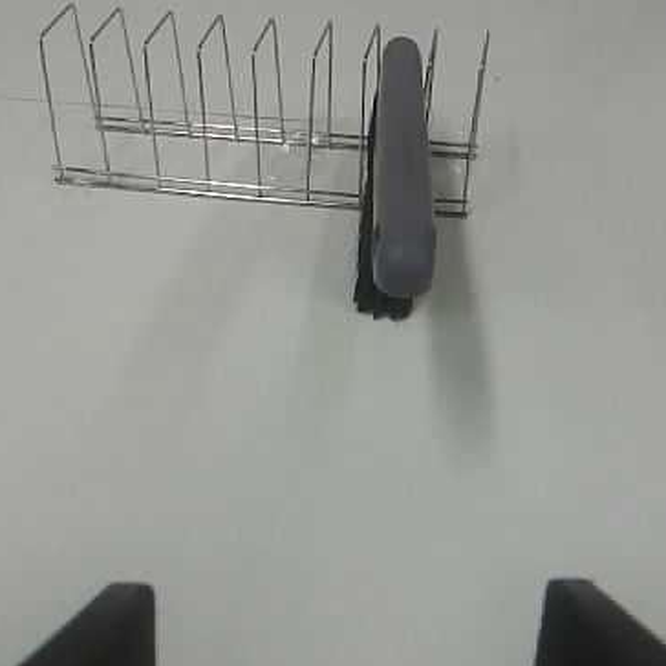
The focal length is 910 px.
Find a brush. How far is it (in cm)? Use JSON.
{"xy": [397, 165], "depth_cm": 43.7}
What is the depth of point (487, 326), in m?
0.55
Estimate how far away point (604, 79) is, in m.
0.78
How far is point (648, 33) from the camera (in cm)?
84.7
